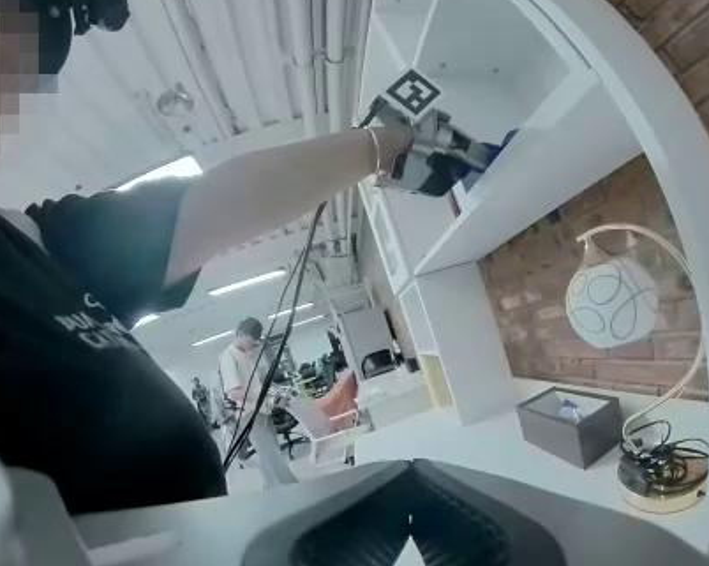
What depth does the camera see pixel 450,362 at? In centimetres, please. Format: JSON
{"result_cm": 75.4}

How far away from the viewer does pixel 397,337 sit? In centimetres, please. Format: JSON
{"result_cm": 300.8}

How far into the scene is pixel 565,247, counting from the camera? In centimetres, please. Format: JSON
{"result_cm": 53.3}

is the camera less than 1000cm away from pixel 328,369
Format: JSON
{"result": true}

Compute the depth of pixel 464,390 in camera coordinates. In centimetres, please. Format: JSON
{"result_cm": 73.2}

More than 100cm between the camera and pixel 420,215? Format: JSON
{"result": false}

